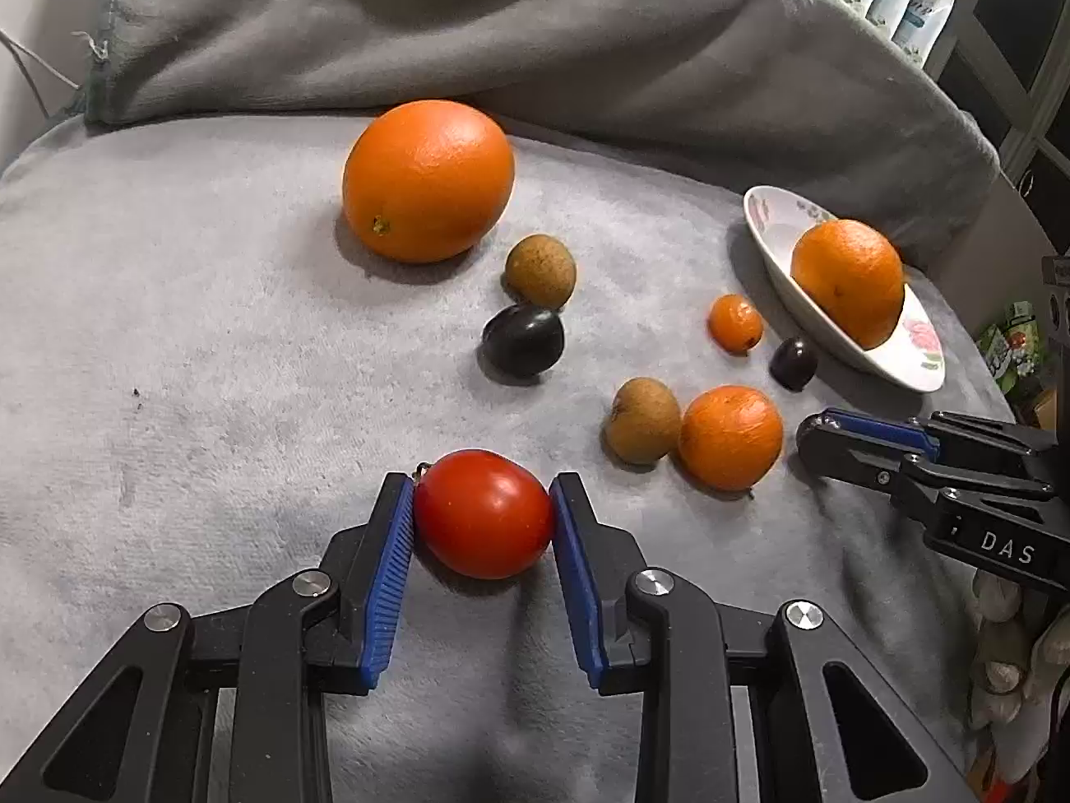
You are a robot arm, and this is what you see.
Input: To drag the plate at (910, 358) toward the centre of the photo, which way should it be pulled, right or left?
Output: left
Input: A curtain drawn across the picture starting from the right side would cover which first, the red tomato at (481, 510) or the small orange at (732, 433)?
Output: the small orange
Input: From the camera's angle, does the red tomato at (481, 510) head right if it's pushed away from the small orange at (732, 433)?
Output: no
